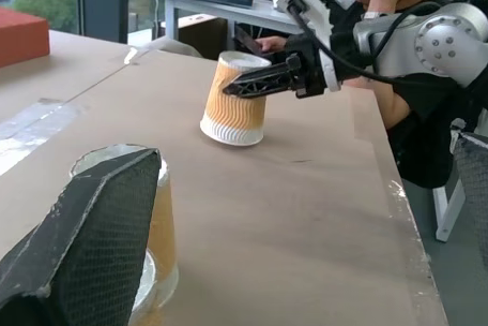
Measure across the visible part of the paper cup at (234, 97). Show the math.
Real span: about 5.9 cm
Edges: (209, 93), (265, 104)
Apparent span = sqrt((265 - 209)^2 + (104 - 93)^2) = 57 px
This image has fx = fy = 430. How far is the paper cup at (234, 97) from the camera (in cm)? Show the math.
Depth = focal length * real span / apparent span = 430 * 5.9 / 57 = 44.5 cm
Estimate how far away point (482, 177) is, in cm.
8.7
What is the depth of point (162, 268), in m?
0.250
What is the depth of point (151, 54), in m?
0.706
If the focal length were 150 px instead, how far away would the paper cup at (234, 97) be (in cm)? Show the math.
Depth = focal length * real span / apparent span = 150 * 5.9 / 57 = 15.5 cm
